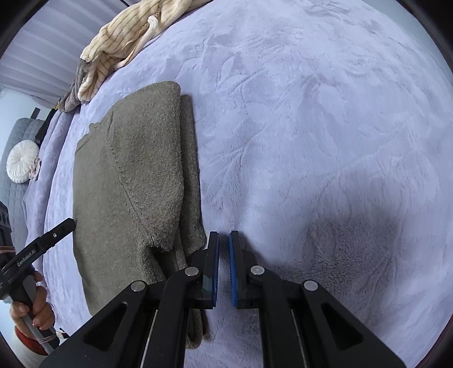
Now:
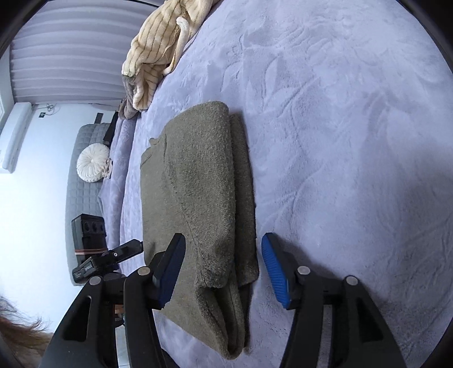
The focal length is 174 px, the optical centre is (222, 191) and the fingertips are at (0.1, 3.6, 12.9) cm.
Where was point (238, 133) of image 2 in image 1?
[187, 109]
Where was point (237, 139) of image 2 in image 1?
[186, 113]
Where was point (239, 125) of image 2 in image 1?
[188, 103]
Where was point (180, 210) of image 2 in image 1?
[119, 180]
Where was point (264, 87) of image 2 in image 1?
[219, 74]
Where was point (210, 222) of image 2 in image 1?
[153, 186]
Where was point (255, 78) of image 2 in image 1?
[213, 67]
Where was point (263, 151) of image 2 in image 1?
[212, 120]
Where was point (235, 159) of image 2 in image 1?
[182, 129]
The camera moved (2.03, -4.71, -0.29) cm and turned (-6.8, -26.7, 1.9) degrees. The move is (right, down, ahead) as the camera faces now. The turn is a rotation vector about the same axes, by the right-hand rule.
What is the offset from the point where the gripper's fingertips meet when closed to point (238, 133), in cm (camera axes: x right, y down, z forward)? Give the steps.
In image 1: (187, 109)
Lens distortion: too large to triangulate
Estimated depth ≈ 14.2 cm
Right of the camera ≈ 1.4 cm
Down from the camera ≈ -5.0 cm
From the fingertips = (right, down, depth) - fingertips = (1.4, -5.0, 14.2) - (0.1, 3.6, 12.9) = (1.3, -8.6, 1.3) cm
If I closed now, would that point be between the fingertips? no
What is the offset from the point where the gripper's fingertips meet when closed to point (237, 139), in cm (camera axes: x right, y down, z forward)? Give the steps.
In image 1: (186, 113)
Lens distortion: too large to triangulate
Estimated depth ≈ 14.2 cm
Right of the camera ≈ 1.3 cm
Down from the camera ≈ -4.5 cm
From the fingertips = (right, down, depth) - fingertips = (1.3, -4.5, 14.2) - (0.1, 3.6, 12.9) = (1.2, -8.1, 1.3) cm
If I closed now, would that point be between the fingertips? no
